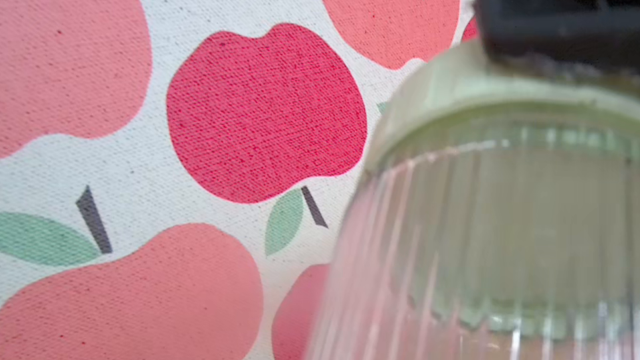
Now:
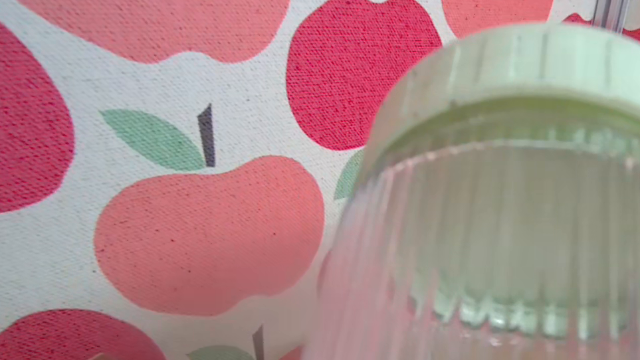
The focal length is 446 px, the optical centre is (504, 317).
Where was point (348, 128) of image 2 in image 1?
[261, 176]
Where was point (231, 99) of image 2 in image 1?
[112, 176]
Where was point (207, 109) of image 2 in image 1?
[85, 192]
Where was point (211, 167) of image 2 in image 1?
[107, 253]
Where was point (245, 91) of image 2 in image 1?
[126, 164]
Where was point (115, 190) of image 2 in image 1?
out of view
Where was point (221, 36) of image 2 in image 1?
[80, 111]
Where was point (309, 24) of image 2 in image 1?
[182, 76]
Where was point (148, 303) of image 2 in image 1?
out of view
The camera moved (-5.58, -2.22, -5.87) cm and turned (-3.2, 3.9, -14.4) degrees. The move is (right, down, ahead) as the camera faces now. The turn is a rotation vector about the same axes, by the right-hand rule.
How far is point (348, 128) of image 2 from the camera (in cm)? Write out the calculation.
Match in image 1: (261, 176)
Lens distortion: small, but non-square pixels can throw off triangulation
Estimated depth ≈ 45.1 cm
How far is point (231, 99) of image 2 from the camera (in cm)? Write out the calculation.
Match in image 1: (112, 176)
Lens distortion: small, but non-square pixels can throw off triangulation
Estimated depth ≈ 36.4 cm
